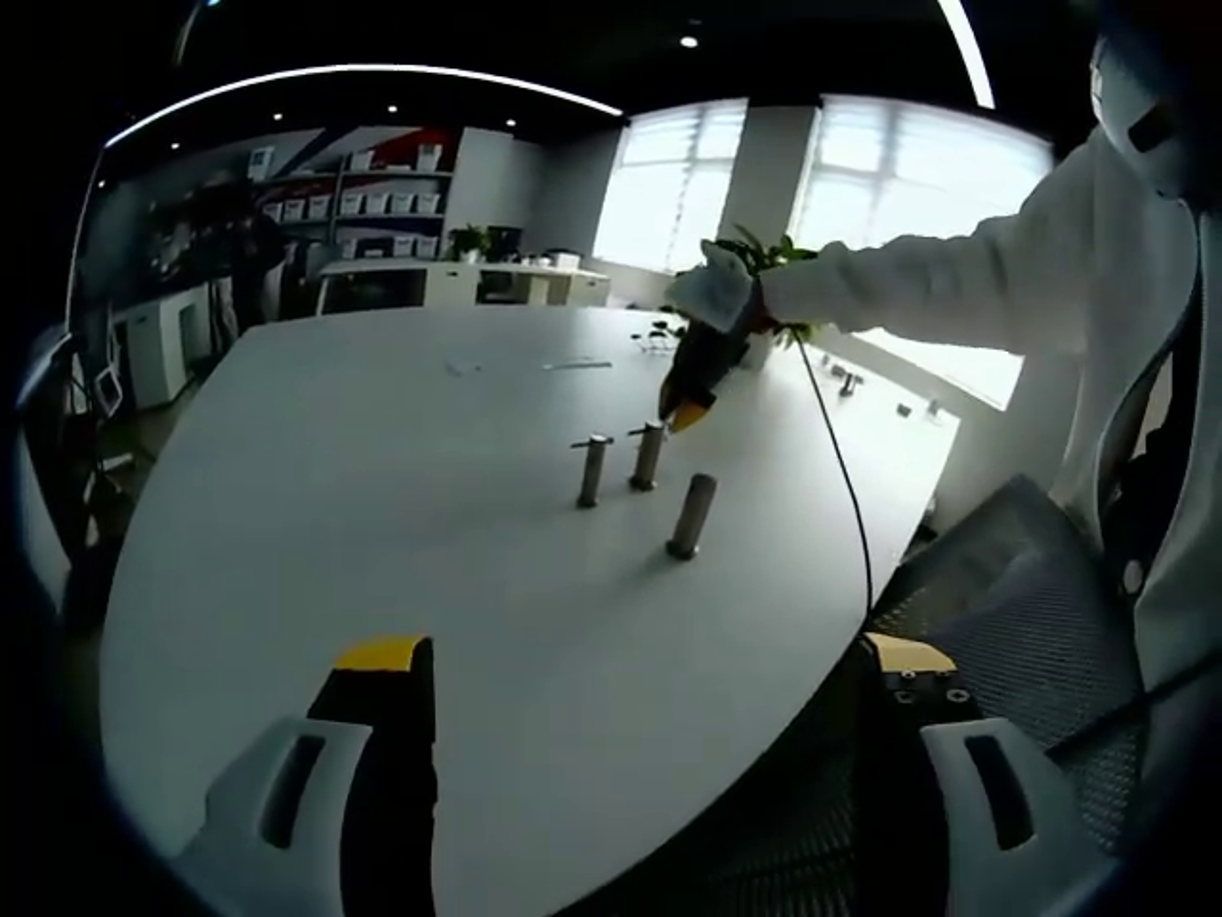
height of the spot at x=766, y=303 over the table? Its height is 18.9 centimetres.
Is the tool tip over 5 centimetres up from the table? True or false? True
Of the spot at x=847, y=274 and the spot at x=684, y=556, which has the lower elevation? It's the spot at x=684, y=556.
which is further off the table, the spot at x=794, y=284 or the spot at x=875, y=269 The spot at x=875, y=269 is higher.
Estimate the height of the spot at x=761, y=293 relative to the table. Its height is 19.7 centimetres.
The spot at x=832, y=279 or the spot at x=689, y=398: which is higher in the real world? It's the spot at x=832, y=279.
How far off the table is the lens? It's 20.0 centimetres up.
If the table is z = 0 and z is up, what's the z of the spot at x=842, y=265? Its height is 25.1 centimetres.
